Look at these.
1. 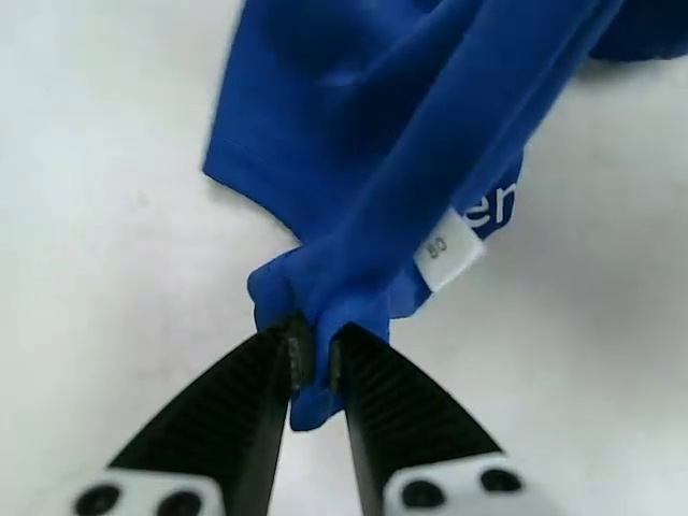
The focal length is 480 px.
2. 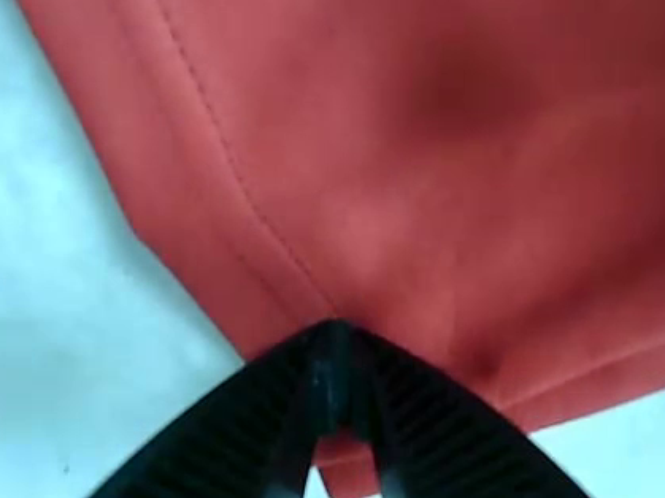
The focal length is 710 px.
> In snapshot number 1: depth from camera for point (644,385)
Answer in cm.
The camera is separated from point (644,385) by 17.8 cm.
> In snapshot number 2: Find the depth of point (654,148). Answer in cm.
The camera sees point (654,148) at a depth of 11.5 cm.
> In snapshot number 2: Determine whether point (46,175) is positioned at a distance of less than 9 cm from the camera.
No.
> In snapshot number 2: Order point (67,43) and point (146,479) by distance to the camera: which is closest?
Out of point (67,43) and point (146,479), closest to the camera is point (146,479).
